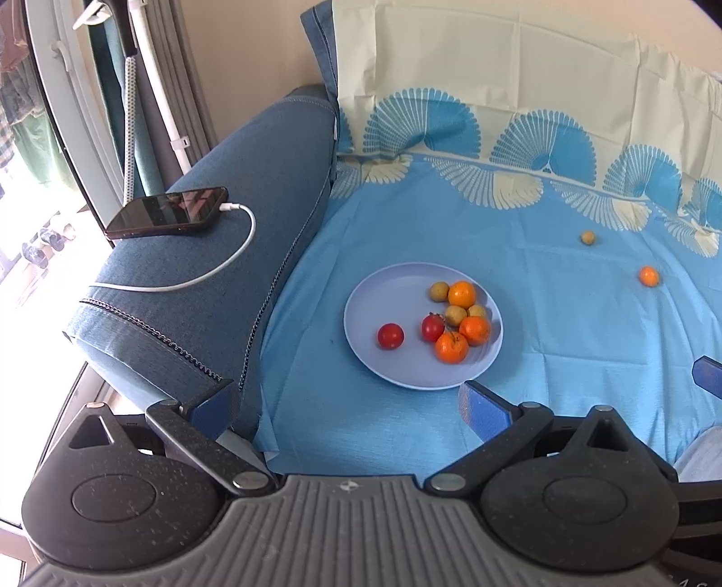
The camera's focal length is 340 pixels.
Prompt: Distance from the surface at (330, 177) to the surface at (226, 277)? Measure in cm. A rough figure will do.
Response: 42cm

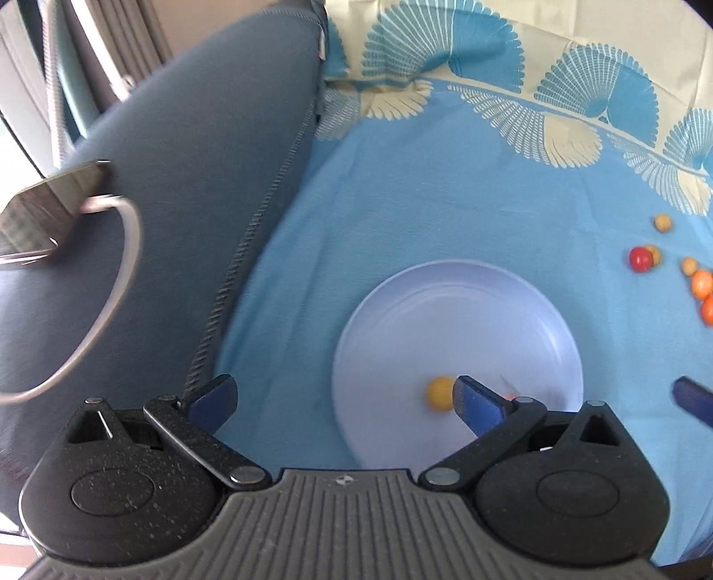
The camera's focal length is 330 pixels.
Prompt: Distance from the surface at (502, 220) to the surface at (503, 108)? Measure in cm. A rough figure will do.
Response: 21cm

